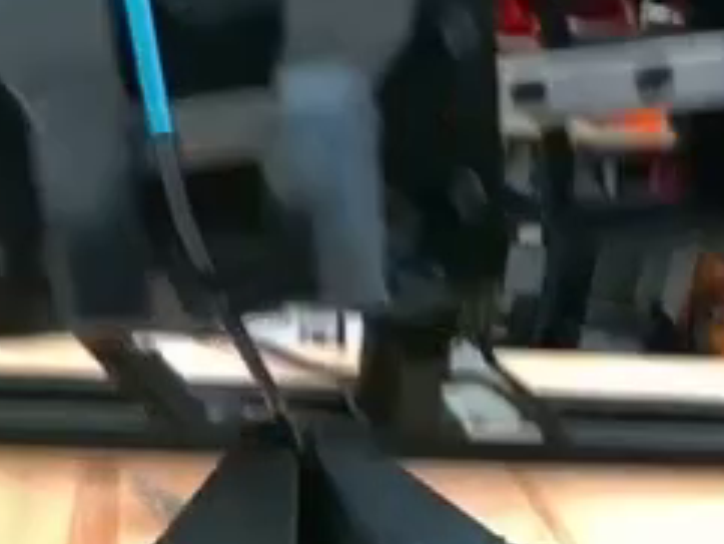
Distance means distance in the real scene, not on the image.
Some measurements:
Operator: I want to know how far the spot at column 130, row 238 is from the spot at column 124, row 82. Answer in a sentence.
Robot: The distance is about 0.025 metres.
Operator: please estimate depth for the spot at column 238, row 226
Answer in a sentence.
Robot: It's roughly 0.148 metres from the lens.
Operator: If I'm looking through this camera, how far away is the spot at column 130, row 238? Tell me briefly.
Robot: 0.147 metres, roughly.
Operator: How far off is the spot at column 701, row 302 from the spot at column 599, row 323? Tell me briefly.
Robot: About 0.278 metres, straight-line.
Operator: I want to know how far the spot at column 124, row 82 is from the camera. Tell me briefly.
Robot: Approximately 0.150 metres.
